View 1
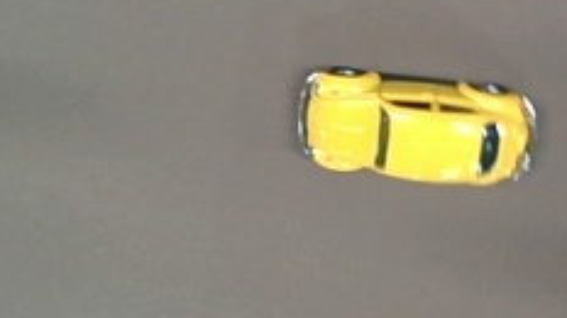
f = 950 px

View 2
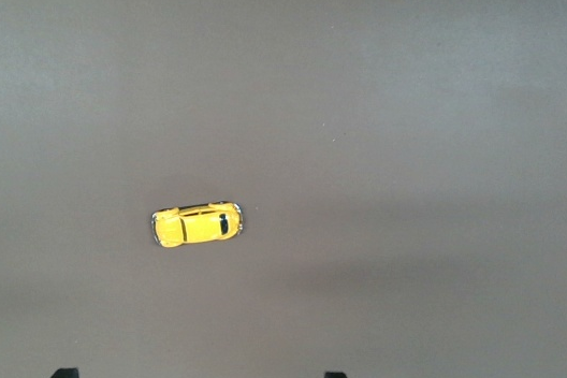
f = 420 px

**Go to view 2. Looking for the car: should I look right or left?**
Left

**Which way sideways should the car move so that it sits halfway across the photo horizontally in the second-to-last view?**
Left

